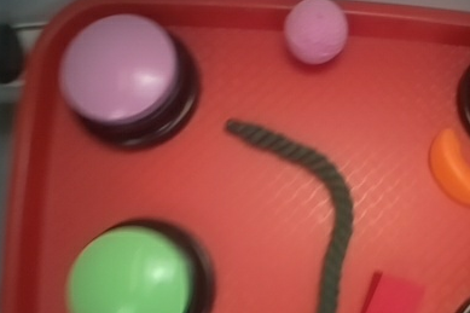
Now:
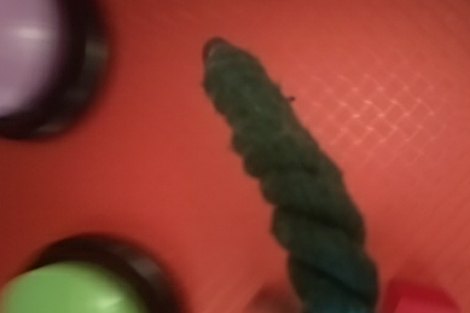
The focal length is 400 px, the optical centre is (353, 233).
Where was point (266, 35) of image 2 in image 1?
[301, 102]
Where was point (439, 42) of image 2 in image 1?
[411, 116]
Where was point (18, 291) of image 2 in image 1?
[96, 247]
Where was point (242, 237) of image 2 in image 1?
[268, 233]
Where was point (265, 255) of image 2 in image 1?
[283, 248]
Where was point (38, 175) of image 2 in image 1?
[122, 175]
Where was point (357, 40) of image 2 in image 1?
[359, 110]
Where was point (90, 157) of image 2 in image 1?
[166, 166]
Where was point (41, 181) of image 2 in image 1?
[124, 179]
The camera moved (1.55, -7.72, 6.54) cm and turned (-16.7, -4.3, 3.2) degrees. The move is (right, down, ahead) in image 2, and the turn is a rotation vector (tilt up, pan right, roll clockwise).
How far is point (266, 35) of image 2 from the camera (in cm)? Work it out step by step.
Match in image 1: (301, 102)
Lens distortion: small
Corrected for the turn = (301, 102) rotated by (16.7, 4.3, -3.2) degrees = (314, -40)
Parallax in y = -40 - 35 = -75 px
Pixels from centre = -40 - 233 = -273 px
Depth = (focal length × move down - pixels from centre × move ahead) / parallax = (400 × (-7.72) - (-273) × 6.54) / (-75) = (-3088 - (-1785.42)) / (-75) = -1302.58 / (-75) = 17.4 cm
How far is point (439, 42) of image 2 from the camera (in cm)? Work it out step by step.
Match in image 1: (411, 116)
Lens distortion: small
Corrected for the turn = (411, 116) rotated by (16.7, 4.3, -3.2) degrees = (442, -35)
Parallax in y = -35 - 42 = -77 px
Pixels from centre = -35 - 233 = -268 px
Depth = (focal length × move down - pixels from centre × move ahead) / parallax = (400 × (-7.72) - (-268) × 6.54) / (-77) = (-3088 - (-1752.72)) / (-77) = -1335.28 / (-77) = 17.3 cm
